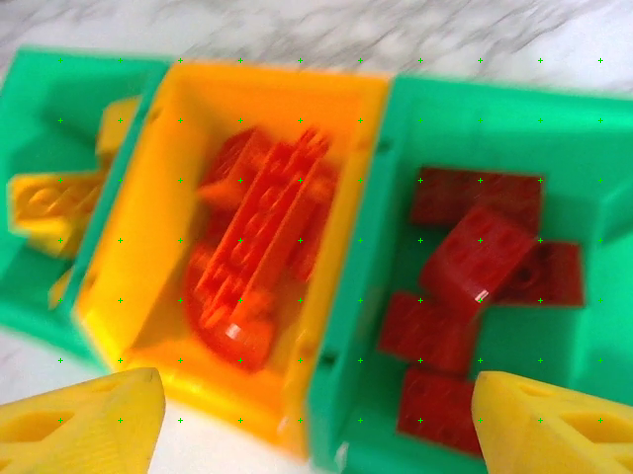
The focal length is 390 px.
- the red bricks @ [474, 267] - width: 33 millimeters.
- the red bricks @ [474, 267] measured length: 50 millimeters.
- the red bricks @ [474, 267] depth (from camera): 176 millimeters.
